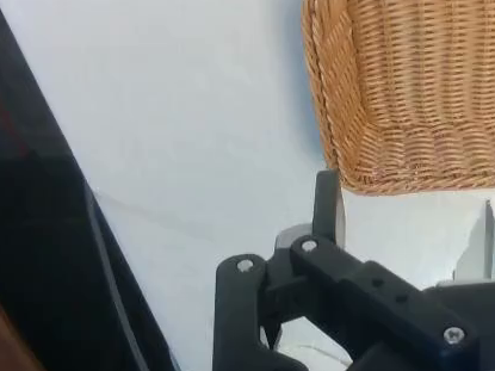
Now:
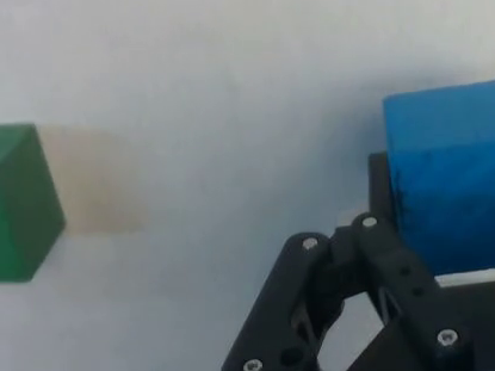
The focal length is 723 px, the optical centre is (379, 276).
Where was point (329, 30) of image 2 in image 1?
out of view
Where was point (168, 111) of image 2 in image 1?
out of view
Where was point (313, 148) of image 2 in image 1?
out of view
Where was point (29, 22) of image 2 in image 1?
out of view
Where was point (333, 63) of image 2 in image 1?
out of view
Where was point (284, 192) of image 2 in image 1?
out of view
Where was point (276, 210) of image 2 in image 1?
out of view
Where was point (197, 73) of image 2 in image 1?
out of view
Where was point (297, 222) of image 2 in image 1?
out of view
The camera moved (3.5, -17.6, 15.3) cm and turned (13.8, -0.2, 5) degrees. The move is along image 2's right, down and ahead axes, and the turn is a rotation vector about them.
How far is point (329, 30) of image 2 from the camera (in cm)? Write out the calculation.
Match in image 1: out of view, so can't triangulate
Estimated depth ≈ 29.3 cm
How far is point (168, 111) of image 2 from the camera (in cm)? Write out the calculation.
Match in image 1: out of view, so can't triangulate
Estimated depth ≈ 31.0 cm
